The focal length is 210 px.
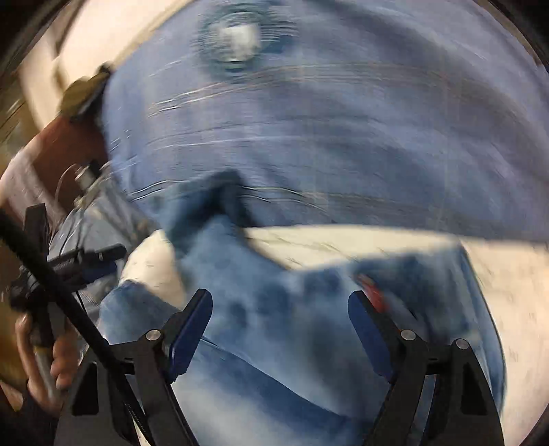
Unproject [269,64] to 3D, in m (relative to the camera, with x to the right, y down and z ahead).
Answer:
(-0.008, -0.175, 0.165)

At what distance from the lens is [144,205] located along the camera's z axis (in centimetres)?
38.8

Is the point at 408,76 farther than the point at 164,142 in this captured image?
No

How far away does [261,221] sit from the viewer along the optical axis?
0.27 metres

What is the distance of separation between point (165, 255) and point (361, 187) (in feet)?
1.01

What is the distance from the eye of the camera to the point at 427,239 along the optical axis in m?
0.19

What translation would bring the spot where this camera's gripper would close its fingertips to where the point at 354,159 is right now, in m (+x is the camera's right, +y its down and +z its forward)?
(0.073, -0.109, 0.055)

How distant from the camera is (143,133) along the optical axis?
291 millimetres

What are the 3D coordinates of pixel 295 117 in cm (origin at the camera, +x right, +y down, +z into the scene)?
(1.8, -11.8, 18.8)

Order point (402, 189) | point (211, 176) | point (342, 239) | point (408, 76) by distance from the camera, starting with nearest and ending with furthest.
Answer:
1. point (408, 76)
2. point (402, 189)
3. point (342, 239)
4. point (211, 176)

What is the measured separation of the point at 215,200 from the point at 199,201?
2.6 centimetres

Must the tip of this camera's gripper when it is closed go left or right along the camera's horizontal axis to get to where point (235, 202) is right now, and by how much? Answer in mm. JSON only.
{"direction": "left", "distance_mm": 58}

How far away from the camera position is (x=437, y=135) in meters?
0.13

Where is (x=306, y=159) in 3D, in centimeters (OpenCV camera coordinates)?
(2.9, -7.8, 20.8)

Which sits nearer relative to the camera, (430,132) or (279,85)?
(430,132)

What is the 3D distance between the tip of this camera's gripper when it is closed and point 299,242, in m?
0.13

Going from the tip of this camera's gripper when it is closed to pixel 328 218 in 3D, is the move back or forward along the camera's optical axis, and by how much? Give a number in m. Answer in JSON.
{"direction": "forward", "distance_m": 0.101}

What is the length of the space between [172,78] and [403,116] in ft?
0.98

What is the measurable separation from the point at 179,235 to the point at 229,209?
93 mm

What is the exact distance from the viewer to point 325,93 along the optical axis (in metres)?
0.16

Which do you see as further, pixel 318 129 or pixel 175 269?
pixel 175 269

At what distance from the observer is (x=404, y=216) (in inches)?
7.36

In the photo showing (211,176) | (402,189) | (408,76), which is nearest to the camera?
(408,76)

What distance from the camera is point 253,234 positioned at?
279 mm

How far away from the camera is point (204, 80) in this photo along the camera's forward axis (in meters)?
0.20

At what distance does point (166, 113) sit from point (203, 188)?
0.452 feet

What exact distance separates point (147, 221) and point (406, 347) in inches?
19.55
